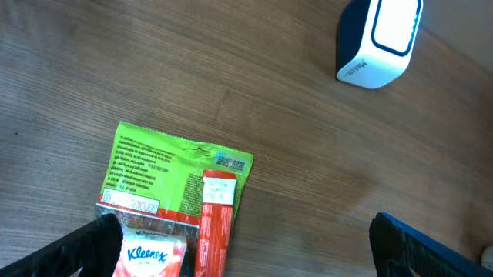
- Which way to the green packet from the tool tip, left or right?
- Left
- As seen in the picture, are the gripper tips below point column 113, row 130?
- Yes
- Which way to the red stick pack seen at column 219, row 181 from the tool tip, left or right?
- Left
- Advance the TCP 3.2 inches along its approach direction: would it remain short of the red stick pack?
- Yes
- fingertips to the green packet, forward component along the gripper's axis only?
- ~4.5 inches
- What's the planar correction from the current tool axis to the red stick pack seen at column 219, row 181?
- Left: 1.0 inches, down: 2.9 inches
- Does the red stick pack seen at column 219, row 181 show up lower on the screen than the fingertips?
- No
